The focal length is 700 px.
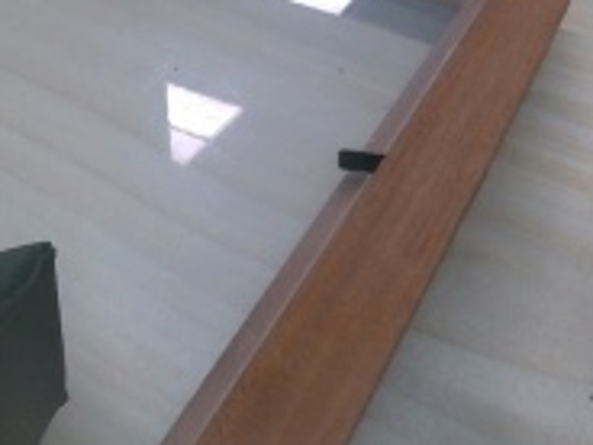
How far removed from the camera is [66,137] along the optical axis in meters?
0.17

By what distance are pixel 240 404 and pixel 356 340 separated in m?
0.02

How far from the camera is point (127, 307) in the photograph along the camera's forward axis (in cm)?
14.7

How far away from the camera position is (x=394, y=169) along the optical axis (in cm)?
14.0

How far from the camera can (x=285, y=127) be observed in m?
0.17

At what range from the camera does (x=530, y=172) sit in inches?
6.40

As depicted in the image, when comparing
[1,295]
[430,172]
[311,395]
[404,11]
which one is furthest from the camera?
[404,11]

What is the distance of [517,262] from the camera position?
15.1 centimetres

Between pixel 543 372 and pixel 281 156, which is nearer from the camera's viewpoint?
pixel 543 372

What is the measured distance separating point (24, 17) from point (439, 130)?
120mm

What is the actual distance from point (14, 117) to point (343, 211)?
0.09 m

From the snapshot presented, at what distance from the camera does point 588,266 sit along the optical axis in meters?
0.15

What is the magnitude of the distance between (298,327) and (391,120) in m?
0.08

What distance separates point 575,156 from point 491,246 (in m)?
0.03

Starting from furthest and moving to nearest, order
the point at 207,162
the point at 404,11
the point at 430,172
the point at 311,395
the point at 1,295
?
the point at 404,11 → the point at 207,162 → the point at 430,172 → the point at 311,395 → the point at 1,295

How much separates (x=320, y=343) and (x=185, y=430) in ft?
0.14

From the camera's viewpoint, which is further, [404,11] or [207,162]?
[404,11]

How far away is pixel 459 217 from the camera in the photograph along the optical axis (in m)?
0.13

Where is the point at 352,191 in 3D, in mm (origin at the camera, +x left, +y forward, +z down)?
(-13, 160, -7)

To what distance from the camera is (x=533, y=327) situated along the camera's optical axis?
14.3cm

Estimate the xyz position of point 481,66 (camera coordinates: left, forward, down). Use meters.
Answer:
(-0.043, 0.167, -0.037)

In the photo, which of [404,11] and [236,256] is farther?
[404,11]

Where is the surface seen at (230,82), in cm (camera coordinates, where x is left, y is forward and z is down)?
(1.7, 17.8, -3.5)
